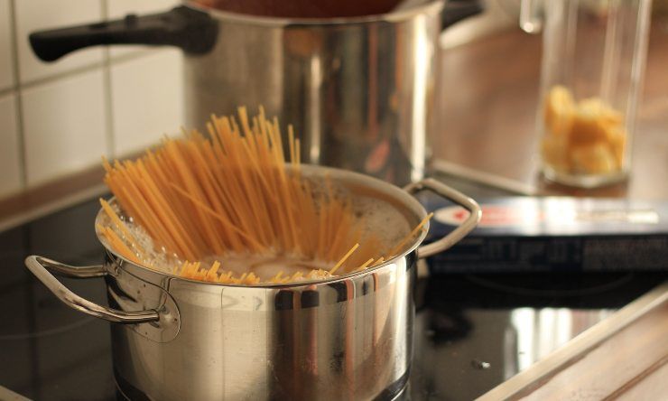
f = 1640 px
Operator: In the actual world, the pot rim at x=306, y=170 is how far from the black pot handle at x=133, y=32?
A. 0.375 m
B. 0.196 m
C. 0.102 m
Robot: B. 0.196 m
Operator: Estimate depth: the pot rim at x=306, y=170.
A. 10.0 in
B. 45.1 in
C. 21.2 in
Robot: B. 45.1 in
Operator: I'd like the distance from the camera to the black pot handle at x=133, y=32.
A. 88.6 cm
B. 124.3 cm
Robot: B. 124.3 cm
